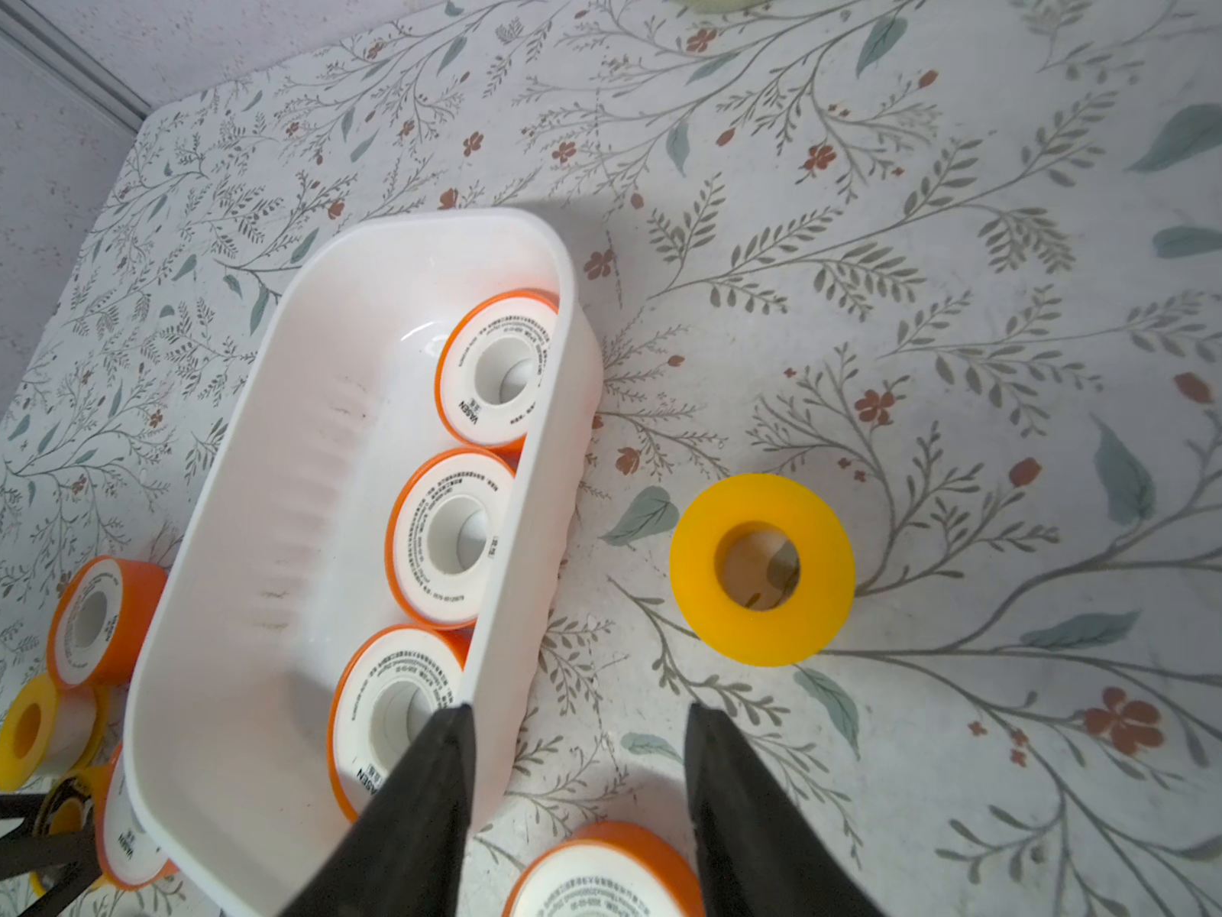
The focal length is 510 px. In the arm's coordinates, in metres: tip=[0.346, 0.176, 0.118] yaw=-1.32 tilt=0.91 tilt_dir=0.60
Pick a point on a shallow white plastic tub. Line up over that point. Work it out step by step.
Shallow white plastic tub: at (275, 600)
Where the gripper would land: (699, 705)
Offset right in the image ~ -0.204 m
Offset up in the image ~ 0.039 m
Image right, in the arm's axes = (cos(yaw), sin(yaw)) = (cos(-1.32), sin(-1.32)) = (0.248, -0.969)
Image up, in the arm's axes = (-sin(yaw), cos(yaw)) = (0.969, 0.248)
Move = offset right * image right + offset up * image up = -0.204 * (0.248, -0.969) + 0.039 * (0.969, 0.248) = (-0.013, 0.207) m
Goal = tip + move = (0.346, 0.176) + (-0.013, 0.207) = (0.333, 0.383) m
Length of the move = sqrt((-0.013)**2 + 0.207**2) = 0.207 m
Lined up before the move (within 0.02 m)? 0.207 >= 0.02, so no
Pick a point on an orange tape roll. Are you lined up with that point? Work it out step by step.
Orange tape roll: at (107, 603)
Where the gripper would land: (699, 705)
Offset right in the image ~ -0.351 m
Offset up in the image ~ 0.041 m
Image right, in the arm's axes = (cos(yaw), sin(yaw)) = (cos(-1.32), sin(-1.32)) = (0.248, -0.969)
Image up, in the arm's axes = (-sin(yaw), cos(yaw)) = (0.969, 0.248)
Move = offset right * image right + offset up * image up = -0.351 * (0.248, -0.969) + 0.041 * (0.969, 0.248) = (-0.047, 0.350) m
Goal = tip + move = (0.346, 0.176) + (-0.047, 0.350) = (0.299, 0.526) m
Length of the move = sqrt((-0.047)**2 + 0.350**2) = 0.353 m
Lined up (within 0.02 m)? 0.353 >= 0.02, so no
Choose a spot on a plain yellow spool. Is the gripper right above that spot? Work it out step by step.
Plain yellow spool: at (748, 504)
Where the gripper would land: (699, 705)
Offset right in the image ~ 0.028 m
Offset up in the image ~ 0.060 m
Image right, in the arm's axes = (cos(yaw), sin(yaw)) = (cos(-1.32), sin(-1.32)) = (0.248, -0.969)
Image up, in the arm's axes = (-sin(yaw), cos(yaw)) = (0.969, 0.248)
Move = offset right * image right + offset up * image up = 0.028 * (0.248, -0.969) + 0.060 * (0.969, 0.248) = (0.065, -0.012) m
Goal = tip + move = (0.346, 0.176) + (0.065, -0.012) = (0.411, 0.164) m
Length of the move = sqrt(0.065**2 + (-0.012)**2) = 0.066 m
Lined up (within 0.02 m)? 0.066 >= 0.02, so no
